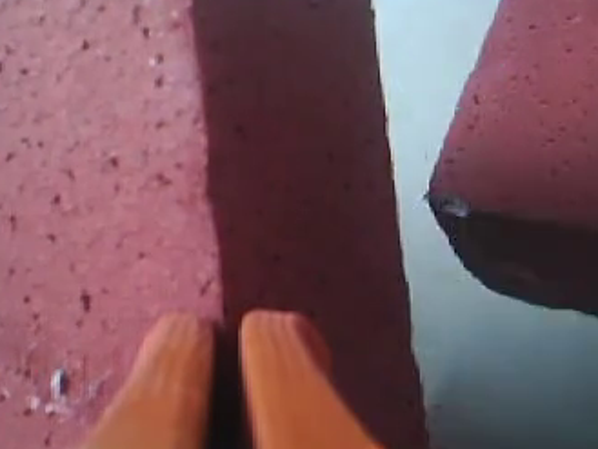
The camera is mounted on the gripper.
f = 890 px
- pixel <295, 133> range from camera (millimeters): 127
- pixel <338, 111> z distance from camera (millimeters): 135
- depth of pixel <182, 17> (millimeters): 114
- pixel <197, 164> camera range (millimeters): 114
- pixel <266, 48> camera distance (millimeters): 123
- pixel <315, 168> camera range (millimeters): 130
